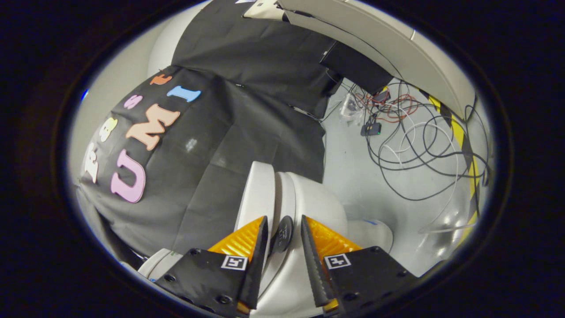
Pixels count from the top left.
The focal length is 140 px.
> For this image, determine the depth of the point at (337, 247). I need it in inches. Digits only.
3.2
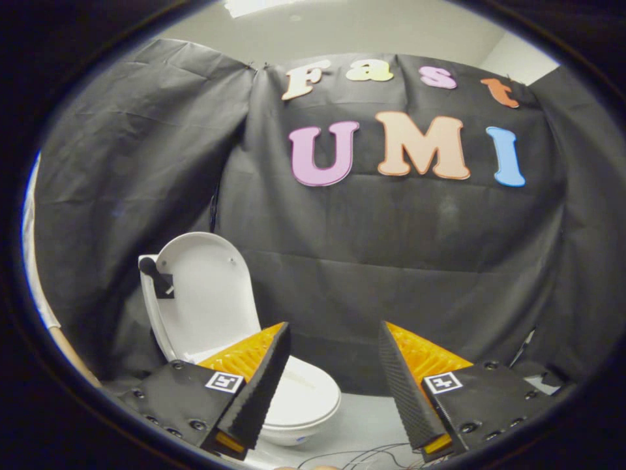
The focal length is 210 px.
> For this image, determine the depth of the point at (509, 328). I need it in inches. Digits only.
18.0
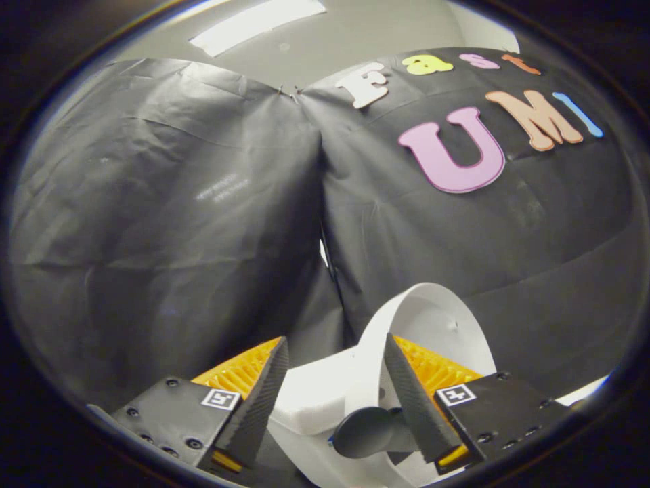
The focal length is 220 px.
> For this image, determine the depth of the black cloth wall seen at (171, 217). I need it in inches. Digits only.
14.4
